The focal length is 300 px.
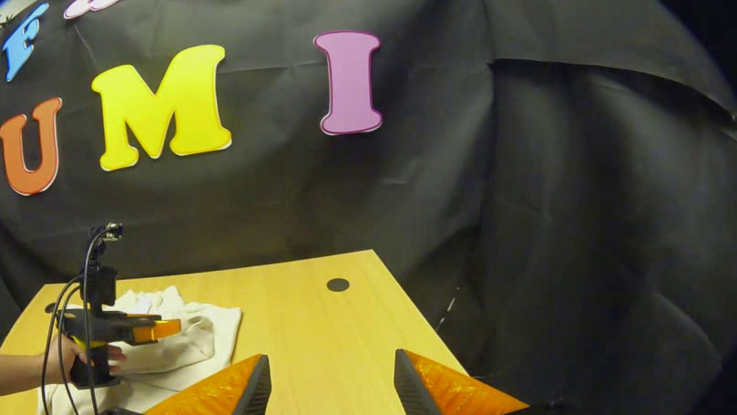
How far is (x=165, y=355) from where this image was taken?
362 mm

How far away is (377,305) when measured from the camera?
2.000ft

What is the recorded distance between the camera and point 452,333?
1.045 metres

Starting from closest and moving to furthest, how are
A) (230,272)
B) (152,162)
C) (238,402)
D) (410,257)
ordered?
(238,402), (152,162), (230,272), (410,257)

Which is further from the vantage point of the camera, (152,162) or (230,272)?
(230,272)

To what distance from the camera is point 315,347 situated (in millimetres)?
474

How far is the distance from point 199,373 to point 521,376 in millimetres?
941

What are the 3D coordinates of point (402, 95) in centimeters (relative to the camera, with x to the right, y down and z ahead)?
(9.7, -34.0, 73.1)

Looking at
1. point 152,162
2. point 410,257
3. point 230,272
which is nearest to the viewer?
point 152,162

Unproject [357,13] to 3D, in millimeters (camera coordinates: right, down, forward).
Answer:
(-5, -589, 617)

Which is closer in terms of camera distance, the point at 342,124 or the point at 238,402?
the point at 238,402

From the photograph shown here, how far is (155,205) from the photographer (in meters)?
0.596

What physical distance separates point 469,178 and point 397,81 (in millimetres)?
400

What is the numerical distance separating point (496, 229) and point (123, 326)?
975mm

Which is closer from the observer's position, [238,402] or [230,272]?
[238,402]

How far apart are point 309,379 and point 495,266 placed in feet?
2.371

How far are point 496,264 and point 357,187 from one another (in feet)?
1.756

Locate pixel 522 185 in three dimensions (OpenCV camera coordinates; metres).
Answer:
(0.455, -0.081, 0.778)

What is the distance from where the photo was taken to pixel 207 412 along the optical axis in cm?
6.9

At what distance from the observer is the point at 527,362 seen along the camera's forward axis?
0.717 meters

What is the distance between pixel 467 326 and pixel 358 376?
2.353 feet

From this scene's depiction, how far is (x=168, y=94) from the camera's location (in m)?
0.523

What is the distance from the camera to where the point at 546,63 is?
606 millimetres
